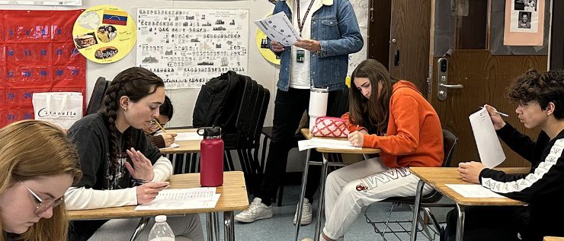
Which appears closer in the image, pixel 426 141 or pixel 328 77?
pixel 426 141

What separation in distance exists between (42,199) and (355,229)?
12.4ft

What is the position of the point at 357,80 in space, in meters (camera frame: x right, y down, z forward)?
(0.40, -0.21, 4.54)

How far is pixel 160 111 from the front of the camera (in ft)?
16.7

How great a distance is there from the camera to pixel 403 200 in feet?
14.1

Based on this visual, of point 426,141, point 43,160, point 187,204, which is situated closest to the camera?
point 43,160

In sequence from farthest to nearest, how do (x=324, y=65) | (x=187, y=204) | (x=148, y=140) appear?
(x=324, y=65), (x=148, y=140), (x=187, y=204)

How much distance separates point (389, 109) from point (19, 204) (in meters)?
2.94

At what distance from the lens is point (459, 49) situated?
556cm

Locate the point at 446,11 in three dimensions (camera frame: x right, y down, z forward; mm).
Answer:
(1046, -694, 5504)

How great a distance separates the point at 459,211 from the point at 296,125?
2.60m

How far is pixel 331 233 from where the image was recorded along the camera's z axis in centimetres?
446

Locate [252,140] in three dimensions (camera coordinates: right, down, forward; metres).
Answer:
(-0.20, 0.14, 5.95)

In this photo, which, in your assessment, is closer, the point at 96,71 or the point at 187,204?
the point at 187,204

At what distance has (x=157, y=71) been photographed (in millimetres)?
6237

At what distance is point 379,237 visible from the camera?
5.22 meters

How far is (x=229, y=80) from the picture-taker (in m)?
5.77

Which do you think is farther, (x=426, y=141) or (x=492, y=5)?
(x=492, y=5)

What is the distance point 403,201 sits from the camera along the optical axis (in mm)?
4317

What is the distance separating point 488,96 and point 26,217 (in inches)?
170

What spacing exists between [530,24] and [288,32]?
1.66m

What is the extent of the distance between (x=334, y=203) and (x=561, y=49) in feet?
7.98

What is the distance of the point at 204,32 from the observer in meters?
6.27
